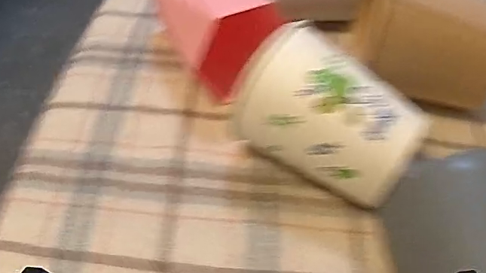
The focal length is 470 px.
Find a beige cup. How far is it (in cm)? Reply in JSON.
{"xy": [310, 107], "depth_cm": 20.8}
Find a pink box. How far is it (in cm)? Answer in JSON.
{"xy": [218, 19], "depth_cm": 24.3}
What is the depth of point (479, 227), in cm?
16.5
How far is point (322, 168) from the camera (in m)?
0.216
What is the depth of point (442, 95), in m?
0.266
